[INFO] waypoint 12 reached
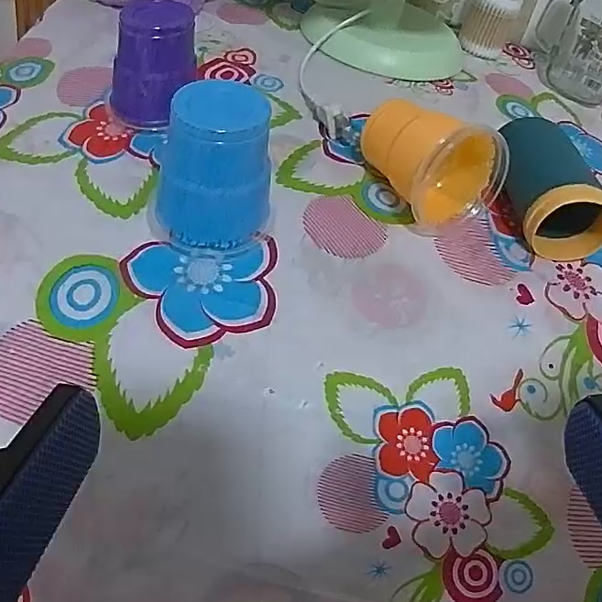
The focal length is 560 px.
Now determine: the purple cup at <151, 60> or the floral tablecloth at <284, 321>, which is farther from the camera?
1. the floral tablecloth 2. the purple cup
2
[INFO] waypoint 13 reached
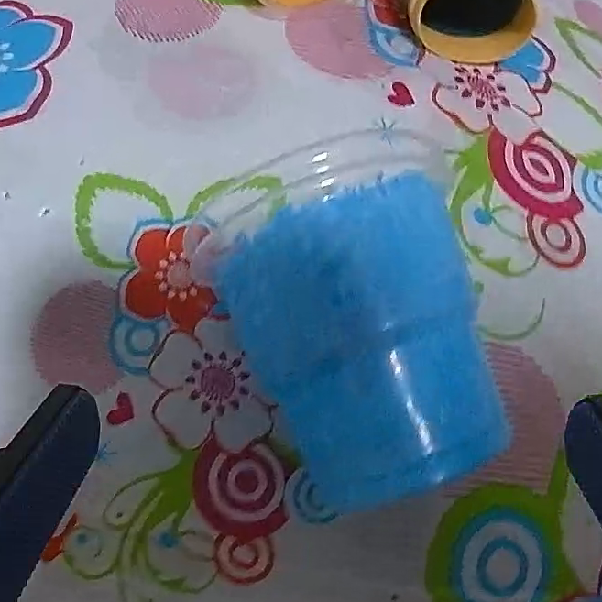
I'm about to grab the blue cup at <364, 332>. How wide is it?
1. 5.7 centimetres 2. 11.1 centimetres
1
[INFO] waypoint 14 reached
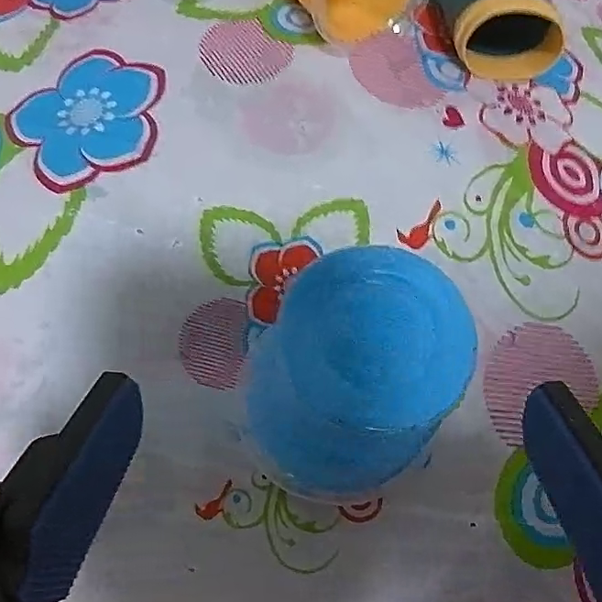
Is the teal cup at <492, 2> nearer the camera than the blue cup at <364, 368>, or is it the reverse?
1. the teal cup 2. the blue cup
2
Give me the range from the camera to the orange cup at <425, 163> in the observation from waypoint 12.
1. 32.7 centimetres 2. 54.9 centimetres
1
